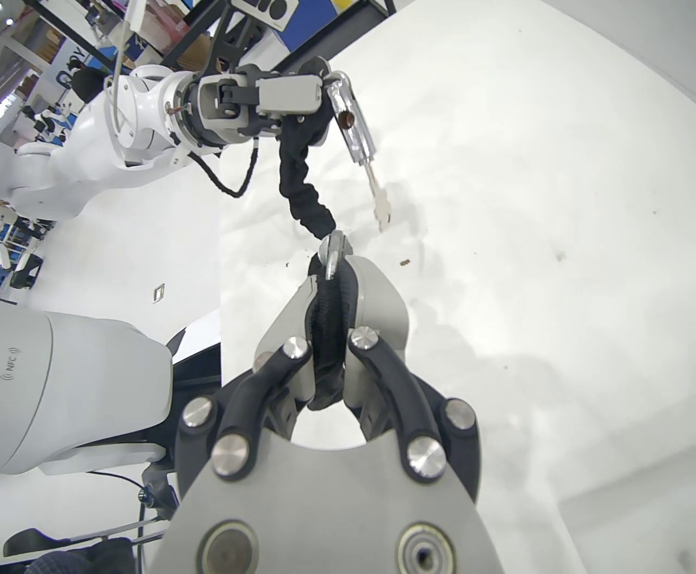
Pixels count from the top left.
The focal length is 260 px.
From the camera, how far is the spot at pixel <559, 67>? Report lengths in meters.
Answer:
The camera is separated from the spot at pixel <559, 67> by 0.255 m.
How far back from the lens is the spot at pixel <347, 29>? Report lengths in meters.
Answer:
In this image, the depth of the spot at pixel <347, 29> is roughly 0.904 m.
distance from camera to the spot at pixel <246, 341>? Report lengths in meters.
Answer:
The spot at pixel <246, 341> is at a depth of 0.356 m.
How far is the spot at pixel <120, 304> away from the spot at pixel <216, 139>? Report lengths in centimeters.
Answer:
A straight line from the spot at pixel <120, 304> to the spot at pixel <216, 139> would be 248.4 cm long.
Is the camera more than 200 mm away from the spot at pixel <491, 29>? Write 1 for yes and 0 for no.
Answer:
1
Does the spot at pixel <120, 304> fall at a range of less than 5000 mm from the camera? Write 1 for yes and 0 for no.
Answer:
1
